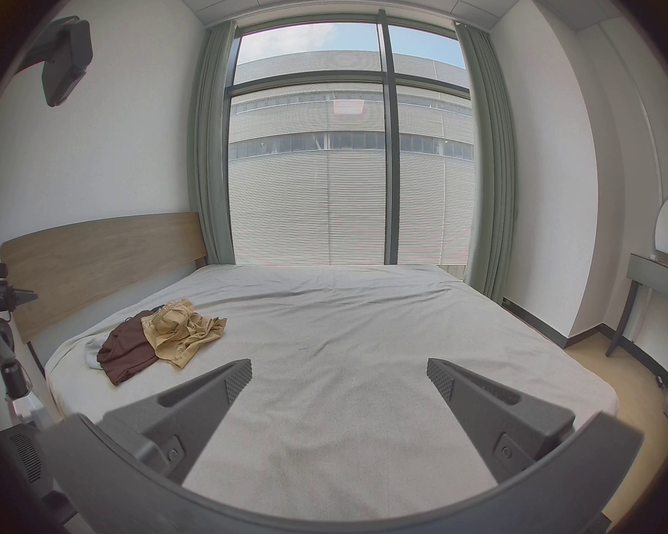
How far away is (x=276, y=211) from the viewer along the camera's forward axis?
1.52 metres

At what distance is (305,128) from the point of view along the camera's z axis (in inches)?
52.83

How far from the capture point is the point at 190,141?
3.977ft

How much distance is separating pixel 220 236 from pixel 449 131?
6.901ft

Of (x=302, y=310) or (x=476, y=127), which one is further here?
(x=476, y=127)

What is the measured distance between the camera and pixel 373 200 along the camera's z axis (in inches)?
58.36

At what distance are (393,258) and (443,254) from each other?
45.1 centimetres

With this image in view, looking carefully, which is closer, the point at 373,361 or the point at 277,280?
the point at 373,361

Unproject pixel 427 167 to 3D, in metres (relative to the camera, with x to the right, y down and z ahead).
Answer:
(0.734, -0.784, 1.294)

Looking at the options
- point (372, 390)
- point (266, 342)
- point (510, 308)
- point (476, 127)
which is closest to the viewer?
point (372, 390)

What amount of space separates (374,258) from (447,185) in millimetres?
860

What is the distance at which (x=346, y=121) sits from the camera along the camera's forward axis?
4.326ft

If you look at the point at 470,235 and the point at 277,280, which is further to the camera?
the point at 470,235

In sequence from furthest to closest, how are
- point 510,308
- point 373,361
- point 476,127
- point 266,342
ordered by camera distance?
point 510,308 → point 476,127 → point 266,342 → point 373,361

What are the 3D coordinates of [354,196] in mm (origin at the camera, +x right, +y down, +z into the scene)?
(165, -573, 1479)

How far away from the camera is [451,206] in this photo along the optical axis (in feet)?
4.43

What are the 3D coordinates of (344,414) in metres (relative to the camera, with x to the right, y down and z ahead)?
(0.020, 0.303, 0.331)

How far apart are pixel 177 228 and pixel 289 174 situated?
0.98 meters

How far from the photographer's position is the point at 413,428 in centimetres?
27.7

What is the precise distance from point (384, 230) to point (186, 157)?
1.84 meters

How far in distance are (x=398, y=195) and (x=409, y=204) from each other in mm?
124

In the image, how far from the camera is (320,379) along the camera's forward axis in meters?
0.43

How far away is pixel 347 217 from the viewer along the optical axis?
152.3 centimetres
